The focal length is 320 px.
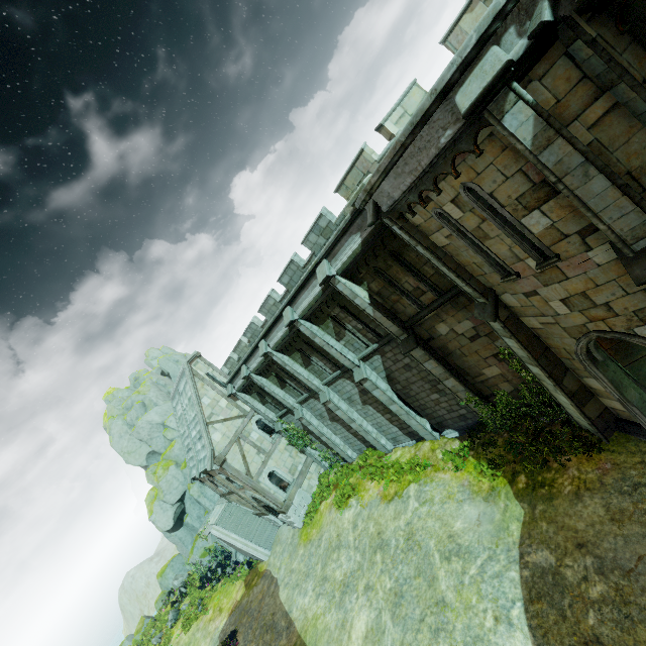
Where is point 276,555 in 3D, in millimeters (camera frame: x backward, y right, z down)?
(-22766, -3308, 16398)

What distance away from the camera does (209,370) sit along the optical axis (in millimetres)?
24438

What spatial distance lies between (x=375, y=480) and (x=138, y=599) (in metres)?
81.8

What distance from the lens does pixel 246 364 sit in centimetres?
2108

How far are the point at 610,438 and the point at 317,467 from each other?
18.9 m

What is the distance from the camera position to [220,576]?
28.2m

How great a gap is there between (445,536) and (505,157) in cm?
1241

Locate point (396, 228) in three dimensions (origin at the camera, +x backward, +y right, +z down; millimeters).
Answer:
(-9172, 2078, -2680)

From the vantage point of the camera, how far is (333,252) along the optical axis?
12.6 m

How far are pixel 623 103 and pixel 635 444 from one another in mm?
9078

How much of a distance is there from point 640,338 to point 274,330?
46.3 feet

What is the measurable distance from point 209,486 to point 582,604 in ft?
87.6

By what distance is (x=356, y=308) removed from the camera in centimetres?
1400

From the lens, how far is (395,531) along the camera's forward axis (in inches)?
552

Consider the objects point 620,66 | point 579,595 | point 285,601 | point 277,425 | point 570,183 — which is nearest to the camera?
point 620,66

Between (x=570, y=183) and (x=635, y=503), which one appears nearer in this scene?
(x=570, y=183)

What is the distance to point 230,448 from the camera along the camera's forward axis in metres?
22.5

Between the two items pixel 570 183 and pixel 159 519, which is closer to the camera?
pixel 570 183

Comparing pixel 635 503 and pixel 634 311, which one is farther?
pixel 635 503

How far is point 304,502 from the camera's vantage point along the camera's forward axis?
2266cm

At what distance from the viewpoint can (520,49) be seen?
4914 millimetres

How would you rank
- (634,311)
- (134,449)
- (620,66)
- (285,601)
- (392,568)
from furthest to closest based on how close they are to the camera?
(134,449) > (285,601) > (392,568) > (634,311) > (620,66)

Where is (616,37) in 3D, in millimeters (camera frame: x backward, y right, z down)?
(-4660, 4231, -4114)
